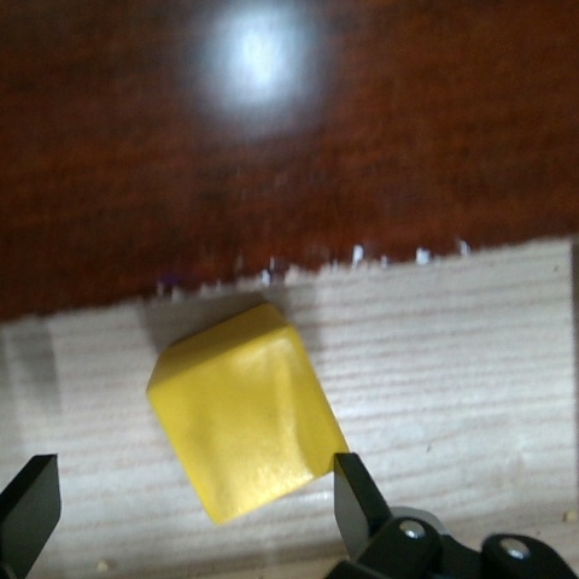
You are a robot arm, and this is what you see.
(1) Quick check: width of the yellow block at 237,395?
[A] 0.014 meters [B] 0.026 meters [C] 0.048 meters [D] 0.090 meters
Solution: [C]
(2) How far away from the viewer does the yellow block at 237,395 sit?
[A] 0.257 meters [B] 0.466 meters [C] 0.078 meters [D] 0.142 meters
Solution: [D]
